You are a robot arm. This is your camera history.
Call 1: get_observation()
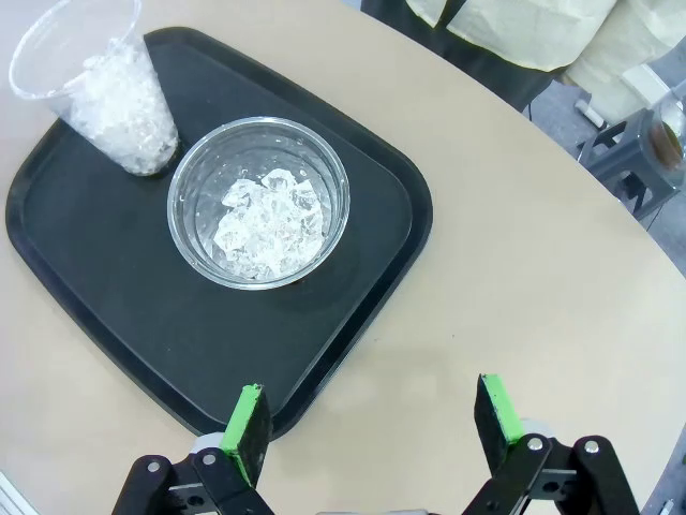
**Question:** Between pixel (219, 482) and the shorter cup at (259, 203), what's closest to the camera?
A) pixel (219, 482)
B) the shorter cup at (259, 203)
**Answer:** A)

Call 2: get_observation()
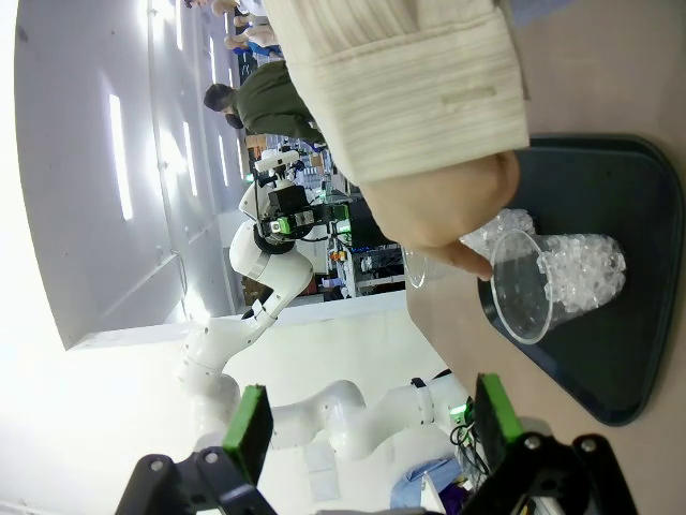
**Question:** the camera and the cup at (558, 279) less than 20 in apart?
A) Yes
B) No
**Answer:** A)

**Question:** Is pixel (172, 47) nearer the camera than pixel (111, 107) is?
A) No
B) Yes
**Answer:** A)

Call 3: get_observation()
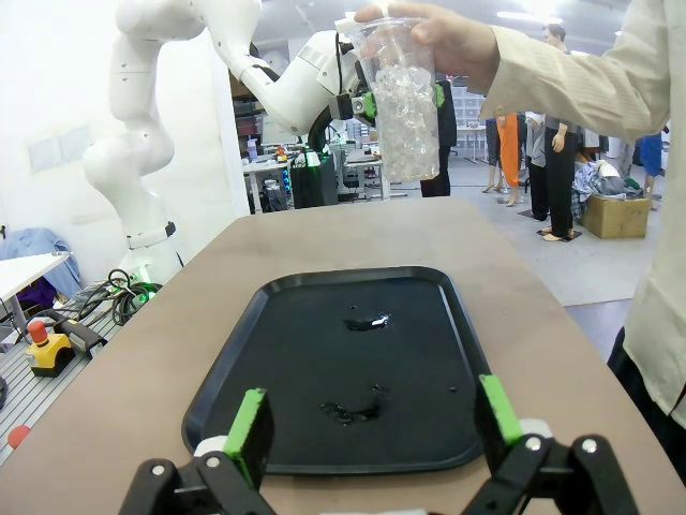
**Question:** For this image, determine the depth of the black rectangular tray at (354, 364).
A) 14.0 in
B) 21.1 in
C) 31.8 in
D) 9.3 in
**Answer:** A)

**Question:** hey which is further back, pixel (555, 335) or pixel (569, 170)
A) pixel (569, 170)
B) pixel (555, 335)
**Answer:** A)

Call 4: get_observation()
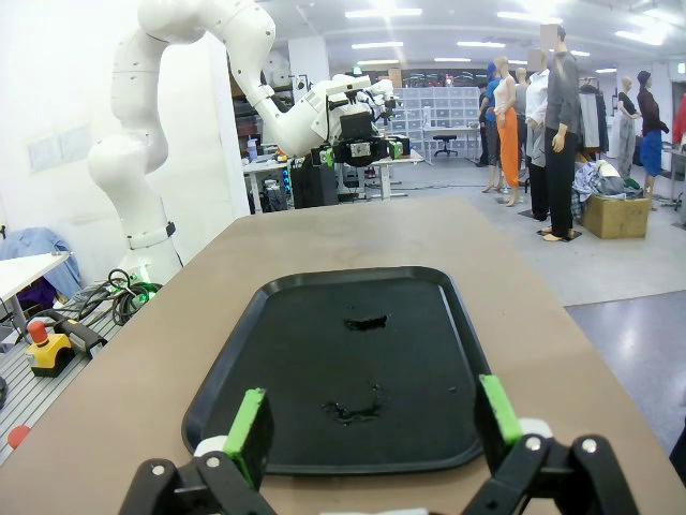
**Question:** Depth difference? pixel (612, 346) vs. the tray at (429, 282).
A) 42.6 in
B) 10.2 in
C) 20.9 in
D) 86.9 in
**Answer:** A)

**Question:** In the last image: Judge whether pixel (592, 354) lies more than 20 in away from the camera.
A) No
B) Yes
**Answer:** A)

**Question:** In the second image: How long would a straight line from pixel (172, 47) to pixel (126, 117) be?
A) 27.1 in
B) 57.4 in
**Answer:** B)

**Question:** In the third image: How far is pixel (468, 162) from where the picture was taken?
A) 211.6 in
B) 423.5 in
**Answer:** A)

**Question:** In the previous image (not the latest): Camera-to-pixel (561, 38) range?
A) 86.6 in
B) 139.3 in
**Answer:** A)

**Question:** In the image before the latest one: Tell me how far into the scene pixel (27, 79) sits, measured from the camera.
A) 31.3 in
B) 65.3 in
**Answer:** B)

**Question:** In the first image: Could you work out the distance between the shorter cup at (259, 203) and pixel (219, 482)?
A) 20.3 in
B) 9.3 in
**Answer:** B)

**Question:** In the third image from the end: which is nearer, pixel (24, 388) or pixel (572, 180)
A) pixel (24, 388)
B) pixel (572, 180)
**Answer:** B)

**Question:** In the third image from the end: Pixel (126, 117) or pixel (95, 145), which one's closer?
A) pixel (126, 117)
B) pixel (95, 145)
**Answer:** B)

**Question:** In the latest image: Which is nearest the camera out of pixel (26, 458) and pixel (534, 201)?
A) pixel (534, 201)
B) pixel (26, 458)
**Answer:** B)

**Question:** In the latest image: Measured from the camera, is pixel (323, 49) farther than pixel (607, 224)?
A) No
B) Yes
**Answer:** B)

